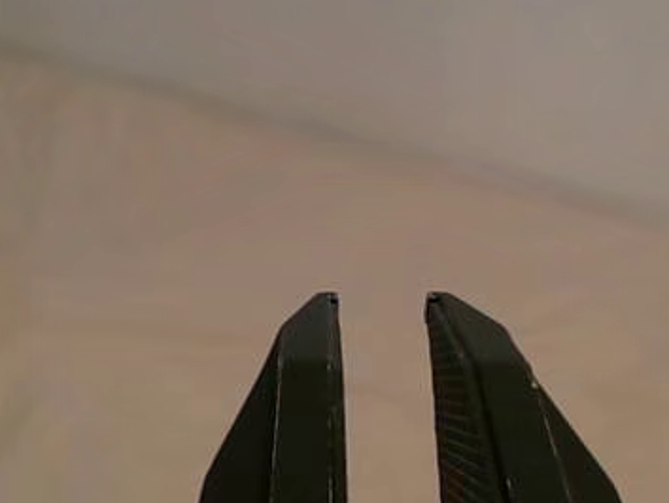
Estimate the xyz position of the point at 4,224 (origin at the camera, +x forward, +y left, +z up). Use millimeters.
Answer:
(744, 324, 27)

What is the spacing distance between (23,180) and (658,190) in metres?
0.696

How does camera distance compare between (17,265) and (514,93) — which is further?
(514,93)

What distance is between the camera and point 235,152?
88.6 centimetres

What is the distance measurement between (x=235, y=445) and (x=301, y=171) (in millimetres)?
798

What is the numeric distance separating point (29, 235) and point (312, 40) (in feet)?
1.243

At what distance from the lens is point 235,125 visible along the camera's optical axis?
933mm

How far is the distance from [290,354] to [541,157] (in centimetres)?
83.1

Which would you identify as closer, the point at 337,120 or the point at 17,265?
the point at 17,265

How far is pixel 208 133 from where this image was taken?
35.84 inches

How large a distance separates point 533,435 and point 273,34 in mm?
854

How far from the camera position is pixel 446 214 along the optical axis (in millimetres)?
837

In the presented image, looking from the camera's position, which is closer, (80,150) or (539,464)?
(539,464)

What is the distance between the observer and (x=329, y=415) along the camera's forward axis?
0.078 metres

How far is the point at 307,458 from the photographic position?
74 millimetres

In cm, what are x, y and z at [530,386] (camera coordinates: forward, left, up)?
(8.6, -2.2, -1.5)

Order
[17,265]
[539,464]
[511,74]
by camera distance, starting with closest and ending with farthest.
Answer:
[539,464]
[17,265]
[511,74]

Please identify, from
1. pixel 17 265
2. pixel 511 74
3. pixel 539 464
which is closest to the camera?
pixel 539 464

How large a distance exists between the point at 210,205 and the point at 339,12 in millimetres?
260

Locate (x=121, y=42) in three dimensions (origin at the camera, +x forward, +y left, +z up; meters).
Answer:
(0.950, 0.267, 0.263)

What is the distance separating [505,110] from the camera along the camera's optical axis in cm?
85.4

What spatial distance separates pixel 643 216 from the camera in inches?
34.82

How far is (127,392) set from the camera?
0.593m
